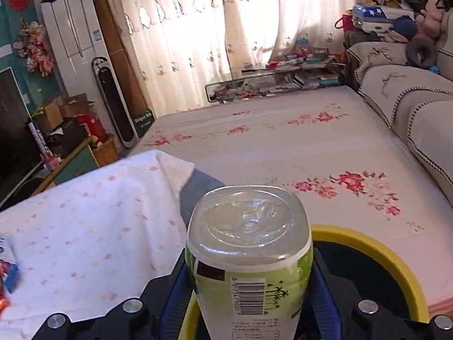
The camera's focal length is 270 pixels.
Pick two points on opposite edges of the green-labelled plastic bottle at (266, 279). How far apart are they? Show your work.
Actual size ~ 4.4 cm
Endpoints: (194, 281), (309, 278)
Size in pixels = sqrt((309 - 194)**2 + (281 - 278)**2) = 115 px
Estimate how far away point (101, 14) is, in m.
1.931
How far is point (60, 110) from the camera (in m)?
1.708
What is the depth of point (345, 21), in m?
1.944
